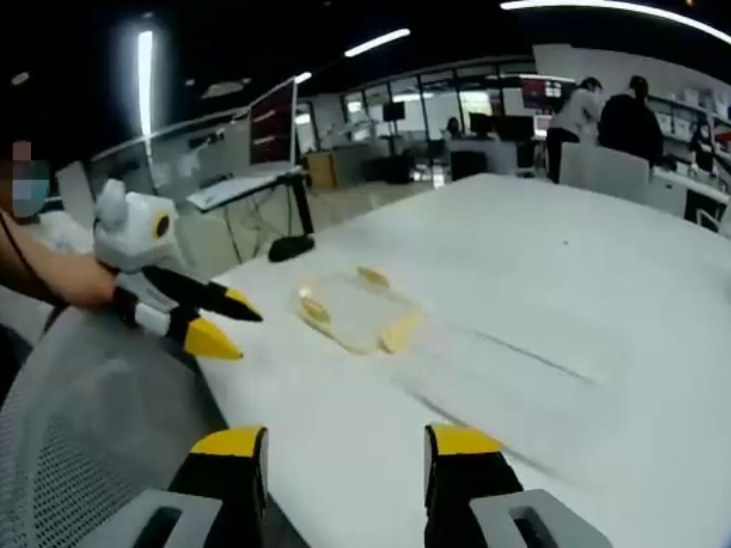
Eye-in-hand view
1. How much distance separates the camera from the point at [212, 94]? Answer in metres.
3.88 metres
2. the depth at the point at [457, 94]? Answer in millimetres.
4367 millimetres
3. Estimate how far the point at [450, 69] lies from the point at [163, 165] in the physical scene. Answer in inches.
208 inches
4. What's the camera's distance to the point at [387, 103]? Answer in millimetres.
4327 millimetres
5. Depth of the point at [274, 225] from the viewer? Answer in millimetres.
1053 millimetres
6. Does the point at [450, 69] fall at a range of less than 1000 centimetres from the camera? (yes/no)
yes
